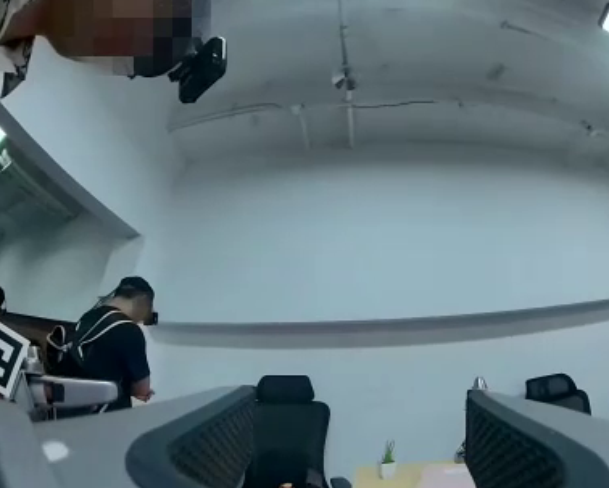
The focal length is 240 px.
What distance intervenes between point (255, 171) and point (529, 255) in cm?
233.0

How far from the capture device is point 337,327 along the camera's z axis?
4.977 ft

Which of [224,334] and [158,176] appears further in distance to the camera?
[158,176]

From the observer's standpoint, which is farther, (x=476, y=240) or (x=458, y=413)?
(x=476, y=240)

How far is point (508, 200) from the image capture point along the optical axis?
153.6cm

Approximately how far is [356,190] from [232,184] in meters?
1.095

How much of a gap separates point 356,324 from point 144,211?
1.940 metres

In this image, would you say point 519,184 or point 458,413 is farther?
point 519,184

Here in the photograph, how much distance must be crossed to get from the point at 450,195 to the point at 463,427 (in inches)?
65.19

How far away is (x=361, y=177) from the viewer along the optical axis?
191.4 cm

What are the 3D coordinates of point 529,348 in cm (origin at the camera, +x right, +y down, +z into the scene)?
(149.4, 68.4, 110.7)

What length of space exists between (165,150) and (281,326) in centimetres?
194.8

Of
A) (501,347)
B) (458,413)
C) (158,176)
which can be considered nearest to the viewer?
(458,413)

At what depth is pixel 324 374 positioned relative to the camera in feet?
4.550

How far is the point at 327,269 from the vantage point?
5.179 ft

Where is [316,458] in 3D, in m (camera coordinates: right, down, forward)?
(0.012, 1.150, 1.034)

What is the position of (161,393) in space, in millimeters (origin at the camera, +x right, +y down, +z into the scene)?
(-1114, 1061, 1552)

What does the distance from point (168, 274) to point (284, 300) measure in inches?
39.86

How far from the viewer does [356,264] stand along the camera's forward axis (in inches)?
60.94

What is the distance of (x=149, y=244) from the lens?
74.82 inches

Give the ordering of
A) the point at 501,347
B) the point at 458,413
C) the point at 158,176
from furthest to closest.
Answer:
the point at 158,176 → the point at 501,347 → the point at 458,413

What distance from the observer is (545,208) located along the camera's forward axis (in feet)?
4.675

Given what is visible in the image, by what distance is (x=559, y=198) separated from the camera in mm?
1432
